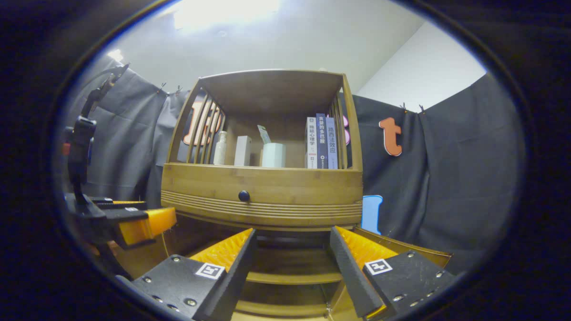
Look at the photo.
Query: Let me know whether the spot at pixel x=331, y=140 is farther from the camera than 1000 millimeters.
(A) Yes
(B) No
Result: (B) No
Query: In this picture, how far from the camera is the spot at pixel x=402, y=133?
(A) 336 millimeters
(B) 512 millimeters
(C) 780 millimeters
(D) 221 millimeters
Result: (C) 780 millimeters
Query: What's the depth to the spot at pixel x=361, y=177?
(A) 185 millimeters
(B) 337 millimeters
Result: (B) 337 millimeters
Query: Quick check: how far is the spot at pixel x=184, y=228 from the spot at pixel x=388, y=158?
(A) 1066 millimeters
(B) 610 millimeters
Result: (A) 1066 millimeters
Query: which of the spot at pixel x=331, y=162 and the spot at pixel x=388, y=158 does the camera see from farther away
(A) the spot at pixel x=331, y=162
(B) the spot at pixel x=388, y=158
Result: (B) the spot at pixel x=388, y=158
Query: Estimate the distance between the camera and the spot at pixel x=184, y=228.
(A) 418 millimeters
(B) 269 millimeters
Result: (A) 418 millimeters
